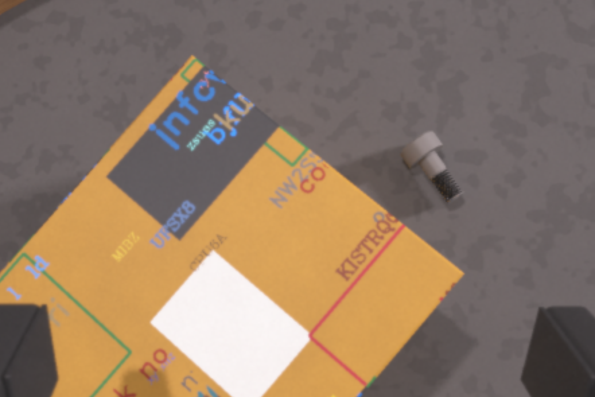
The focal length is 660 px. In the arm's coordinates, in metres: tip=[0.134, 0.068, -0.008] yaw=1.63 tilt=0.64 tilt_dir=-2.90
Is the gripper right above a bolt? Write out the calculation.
Bolt: at (431, 164)
Spot straight below the gripper: (303, 345)
Offset right in the picture ~ 0.046 m
Offset up in the picture ~ 0.069 m
Picture right, in the arm's axes = (cos(yaw), sin(yaw)) = (cos(1.63), sin(1.63)) = (-0.059, 0.998)
Picture up, in the arm's axes = (-sin(yaw), cos(yaw)) = (-0.998, -0.059)
Move = offset right * picture right + offset up * picture up = 0.046 * (-0.059, 0.998) + 0.069 * (-0.998, -0.059) = (-0.072, 0.042) m
Goal = tip + move = (0.134, 0.068) + (-0.072, 0.042) = (0.062, 0.110) m
Length of the move = sqrt((-0.072)**2 + 0.042**2) = 0.083 m
Lined up (within 0.02 m)? 0.083 >= 0.02, so no
